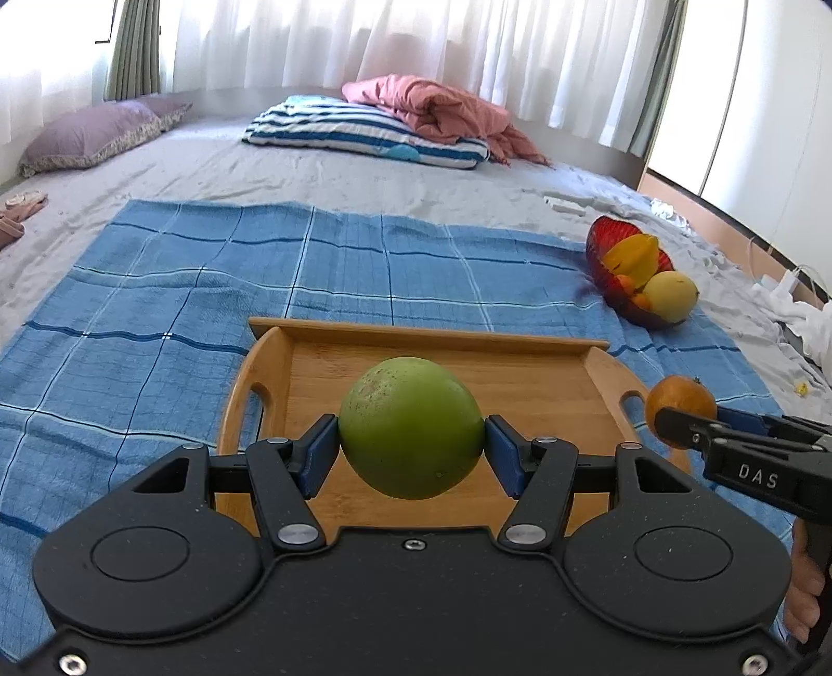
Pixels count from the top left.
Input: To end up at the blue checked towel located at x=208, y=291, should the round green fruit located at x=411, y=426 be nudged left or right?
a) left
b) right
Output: a
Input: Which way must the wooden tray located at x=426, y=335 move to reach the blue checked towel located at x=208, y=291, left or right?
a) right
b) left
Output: b
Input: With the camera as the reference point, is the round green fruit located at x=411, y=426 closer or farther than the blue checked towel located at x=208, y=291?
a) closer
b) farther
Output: a
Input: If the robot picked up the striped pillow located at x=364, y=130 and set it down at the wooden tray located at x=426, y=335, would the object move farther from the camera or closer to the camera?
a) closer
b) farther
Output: a
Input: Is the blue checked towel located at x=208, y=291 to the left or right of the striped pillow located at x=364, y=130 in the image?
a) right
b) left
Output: b
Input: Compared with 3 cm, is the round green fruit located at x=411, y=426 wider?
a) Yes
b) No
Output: a
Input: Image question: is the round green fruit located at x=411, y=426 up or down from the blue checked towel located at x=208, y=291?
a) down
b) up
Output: a
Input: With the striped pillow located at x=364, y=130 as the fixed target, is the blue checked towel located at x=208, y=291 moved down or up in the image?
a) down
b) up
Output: b
